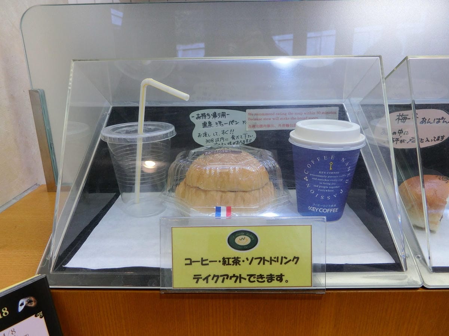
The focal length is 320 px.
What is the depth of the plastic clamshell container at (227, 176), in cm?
38.7
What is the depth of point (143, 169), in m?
0.355
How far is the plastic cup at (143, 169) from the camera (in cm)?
39.8
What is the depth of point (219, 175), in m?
0.352
